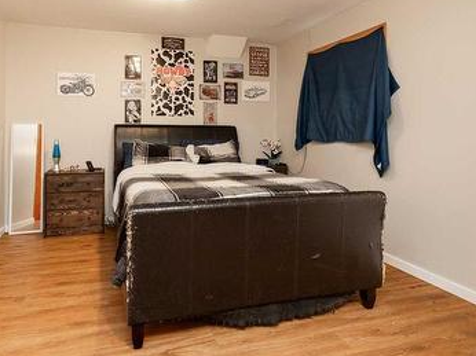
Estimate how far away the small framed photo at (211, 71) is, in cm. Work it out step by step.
Edges: (210, 60), (210, 83)
Physical span ≈ 29.9 cm
Span in the image = 83 − 60 = 23 px
Focal length ≈ 340 px
Distance from the camera = focal length × physical span ÷ span in the image = 340 × 29.9 ÷ 23 = 442.0 cm
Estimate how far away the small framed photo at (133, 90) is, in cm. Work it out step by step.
Edges: (120, 89), (143, 89)
Physical span ≈ 27.7 cm
Span in the image = 143 − 120 = 23 px
Distance from the camera = focal length × physical span ÷ span in the image = 340 × 27.7 ÷ 23 = 409.5 cm
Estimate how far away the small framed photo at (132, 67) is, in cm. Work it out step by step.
Edges: (132, 54), (132, 80)
Physical span ≈ 31.3 cm
Span in the image = 80 − 54 = 26 px
Distance from the camera = focal length × physical span ÷ span in the image = 340 × 31.3 ÷ 26 = 409.3 cm
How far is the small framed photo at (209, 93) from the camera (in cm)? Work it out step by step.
Edges: (199, 92), (220, 92)
Physical span ≈ 27.3 cm
Span in the image = 220 − 199 = 21 px
Distance from the camera = focal length × physical span ÷ span in the image = 340 × 27.3 ÷ 21 = 442.0 cm
